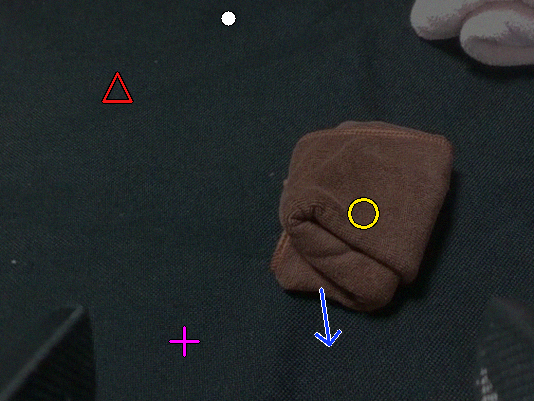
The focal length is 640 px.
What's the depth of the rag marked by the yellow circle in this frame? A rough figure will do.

36 centimeters

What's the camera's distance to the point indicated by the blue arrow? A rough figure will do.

37 centimeters

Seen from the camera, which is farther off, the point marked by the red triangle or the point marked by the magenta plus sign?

the point marked by the red triangle

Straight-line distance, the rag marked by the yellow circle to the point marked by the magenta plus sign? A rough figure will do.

13 centimeters

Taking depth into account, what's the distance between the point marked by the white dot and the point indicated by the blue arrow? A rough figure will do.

27 centimeters

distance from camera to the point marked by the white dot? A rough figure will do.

50 centimeters

